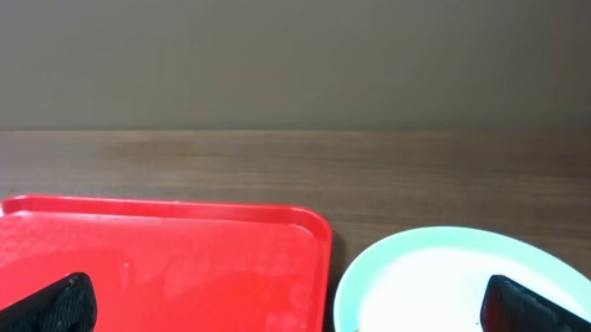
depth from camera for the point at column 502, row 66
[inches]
~21.9 in

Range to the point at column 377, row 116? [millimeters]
~614 mm

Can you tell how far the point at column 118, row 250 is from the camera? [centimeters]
~39.3 cm

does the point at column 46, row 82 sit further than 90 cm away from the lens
No

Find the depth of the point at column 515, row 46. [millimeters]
~541 mm

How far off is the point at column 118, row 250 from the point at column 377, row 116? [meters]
~0.402 m

